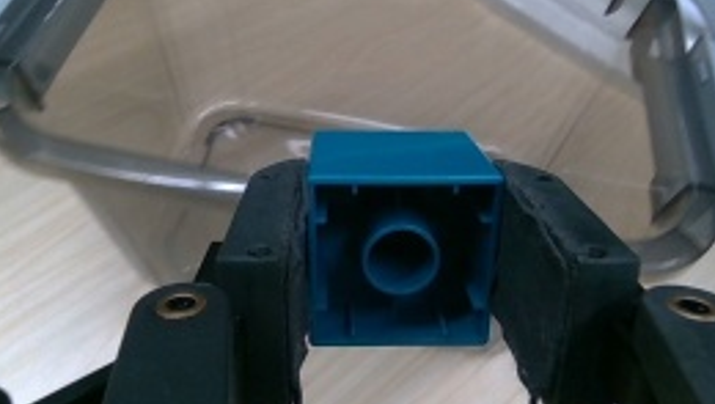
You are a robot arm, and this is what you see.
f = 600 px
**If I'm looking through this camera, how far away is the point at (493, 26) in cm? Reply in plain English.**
Looks like 29.3 cm.

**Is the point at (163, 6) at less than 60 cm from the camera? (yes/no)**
yes

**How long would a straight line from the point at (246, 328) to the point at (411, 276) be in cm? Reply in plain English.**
The distance is about 3.0 cm.

